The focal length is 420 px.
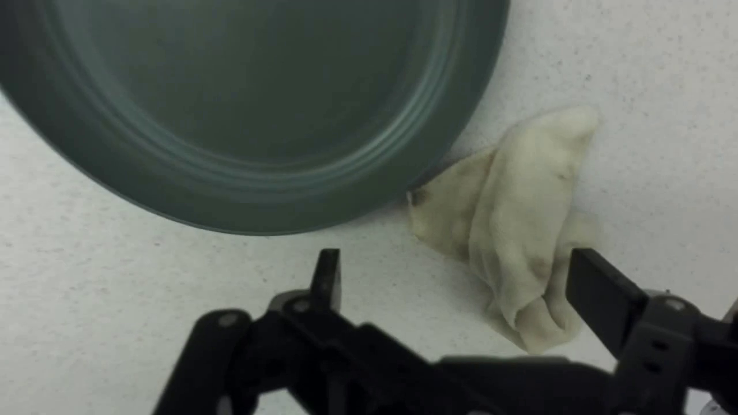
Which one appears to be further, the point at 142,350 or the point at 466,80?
the point at 142,350

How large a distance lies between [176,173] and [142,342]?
14.9cm

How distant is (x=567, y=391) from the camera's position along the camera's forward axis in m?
0.087

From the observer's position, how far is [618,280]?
0.426 ft

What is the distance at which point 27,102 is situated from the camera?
206 mm

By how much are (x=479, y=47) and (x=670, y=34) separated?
0.139 metres

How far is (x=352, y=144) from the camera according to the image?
26.7 cm

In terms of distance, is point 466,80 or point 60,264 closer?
point 466,80

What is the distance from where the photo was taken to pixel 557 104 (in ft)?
0.924

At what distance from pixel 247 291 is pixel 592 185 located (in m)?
0.267

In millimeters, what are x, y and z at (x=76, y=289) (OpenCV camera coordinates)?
(-199, 54, 287)

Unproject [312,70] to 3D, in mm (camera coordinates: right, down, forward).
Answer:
(-33, -80, 244)

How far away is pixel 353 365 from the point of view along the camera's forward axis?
88mm

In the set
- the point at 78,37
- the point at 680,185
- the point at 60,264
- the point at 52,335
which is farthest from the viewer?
the point at 680,185

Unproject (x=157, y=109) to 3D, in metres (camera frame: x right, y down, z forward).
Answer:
(-0.119, -0.056, 0.236)

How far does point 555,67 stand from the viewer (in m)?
0.270

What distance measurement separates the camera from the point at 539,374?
0.300 feet

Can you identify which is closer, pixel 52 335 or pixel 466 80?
pixel 466 80

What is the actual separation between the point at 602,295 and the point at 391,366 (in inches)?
3.42

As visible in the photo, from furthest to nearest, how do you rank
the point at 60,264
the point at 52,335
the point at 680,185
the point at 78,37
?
the point at 680,185
the point at 52,335
the point at 60,264
the point at 78,37

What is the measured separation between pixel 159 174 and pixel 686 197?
0.381 m

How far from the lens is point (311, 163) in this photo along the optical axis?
26.7cm

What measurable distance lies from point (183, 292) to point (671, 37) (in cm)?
37.0
